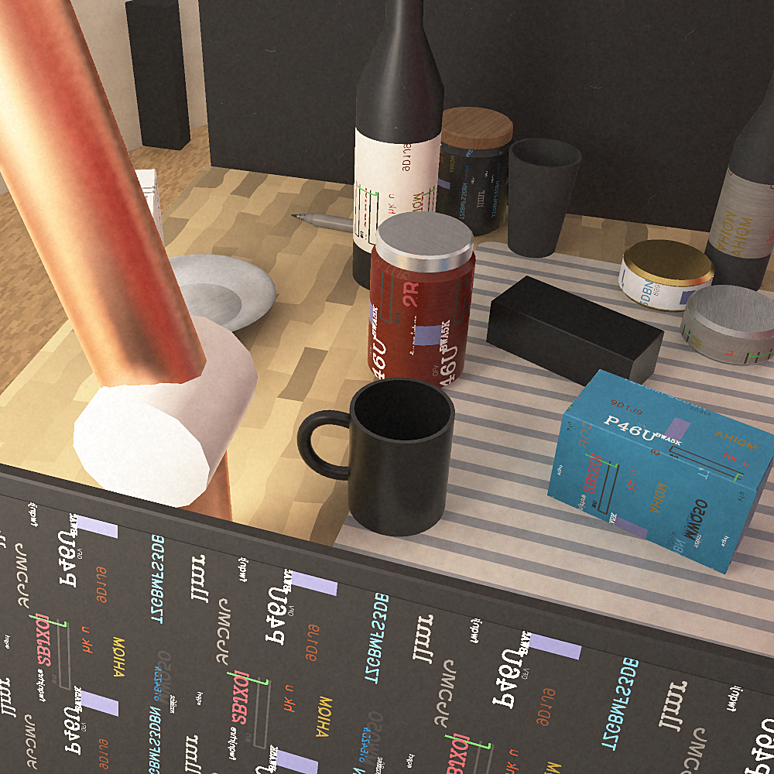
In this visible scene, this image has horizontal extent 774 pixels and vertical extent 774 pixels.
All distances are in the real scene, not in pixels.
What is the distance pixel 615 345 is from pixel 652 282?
140 mm

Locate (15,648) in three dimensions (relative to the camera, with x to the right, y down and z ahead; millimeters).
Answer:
(-154, 108, 393)

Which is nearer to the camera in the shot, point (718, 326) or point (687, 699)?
point (687, 699)

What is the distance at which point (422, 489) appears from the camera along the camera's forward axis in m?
0.62

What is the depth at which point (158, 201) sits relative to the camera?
683 mm

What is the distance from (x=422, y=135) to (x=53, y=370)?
1.203ft

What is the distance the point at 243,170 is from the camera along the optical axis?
110.1 cm

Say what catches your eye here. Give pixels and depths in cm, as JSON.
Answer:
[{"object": "can", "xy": [664, 274], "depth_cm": 87.5}, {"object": "mug", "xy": [386, 467], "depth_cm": 61.0}]

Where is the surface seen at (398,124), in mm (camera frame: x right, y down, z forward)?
(10, -221, 797)

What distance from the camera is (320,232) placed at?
99.0cm

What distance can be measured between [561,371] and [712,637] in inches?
10.77

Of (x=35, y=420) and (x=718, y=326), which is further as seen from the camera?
(x=718, y=326)

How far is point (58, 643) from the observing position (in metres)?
0.39

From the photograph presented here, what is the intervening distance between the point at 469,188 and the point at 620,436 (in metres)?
0.41

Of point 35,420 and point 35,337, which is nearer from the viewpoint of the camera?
point 35,420

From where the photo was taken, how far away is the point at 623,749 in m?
0.33

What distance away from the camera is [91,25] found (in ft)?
9.40

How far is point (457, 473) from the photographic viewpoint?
700 mm
